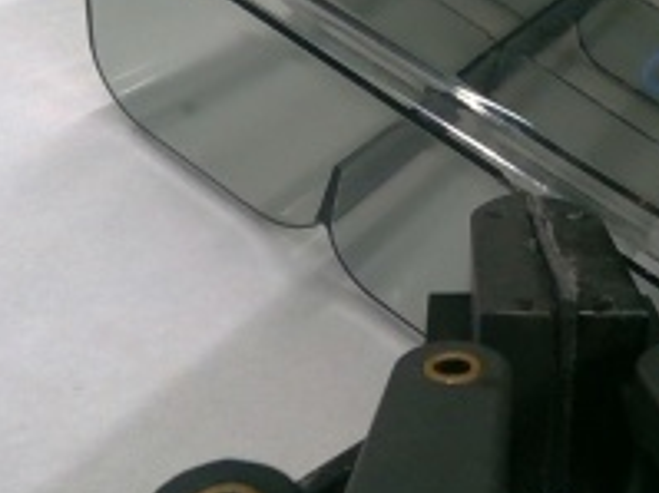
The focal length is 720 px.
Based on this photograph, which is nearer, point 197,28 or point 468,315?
point 468,315

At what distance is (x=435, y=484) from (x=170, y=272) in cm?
8.9

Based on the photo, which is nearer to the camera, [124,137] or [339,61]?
[339,61]

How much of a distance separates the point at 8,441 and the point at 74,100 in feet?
0.24

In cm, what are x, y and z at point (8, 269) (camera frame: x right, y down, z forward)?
(-5.3, 0.4, 13.1)

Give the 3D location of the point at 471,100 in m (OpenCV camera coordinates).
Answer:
(0.020, -0.020, 0.097)

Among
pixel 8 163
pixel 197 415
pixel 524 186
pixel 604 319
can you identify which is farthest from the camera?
pixel 8 163

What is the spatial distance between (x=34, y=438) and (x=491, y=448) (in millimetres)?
79

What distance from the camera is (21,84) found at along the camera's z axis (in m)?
0.16

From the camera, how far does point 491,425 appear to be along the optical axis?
62 mm

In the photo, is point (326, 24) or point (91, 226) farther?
point (91, 226)

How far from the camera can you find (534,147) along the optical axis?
3.73 inches

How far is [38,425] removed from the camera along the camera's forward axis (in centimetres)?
11.5

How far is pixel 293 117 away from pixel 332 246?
3.0 centimetres

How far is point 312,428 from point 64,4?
118mm

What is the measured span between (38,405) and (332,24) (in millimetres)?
73

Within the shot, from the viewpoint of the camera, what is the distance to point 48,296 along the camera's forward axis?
0.13 m

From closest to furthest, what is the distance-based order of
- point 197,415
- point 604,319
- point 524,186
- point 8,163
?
point 604,319 < point 524,186 < point 197,415 < point 8,163

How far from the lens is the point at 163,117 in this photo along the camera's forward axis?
14.7 cm

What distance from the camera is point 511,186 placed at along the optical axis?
98mm

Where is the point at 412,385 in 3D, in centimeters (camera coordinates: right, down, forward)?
(0.8, 1.3, 6.9)

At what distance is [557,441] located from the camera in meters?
0.08

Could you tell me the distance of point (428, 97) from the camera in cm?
9.8
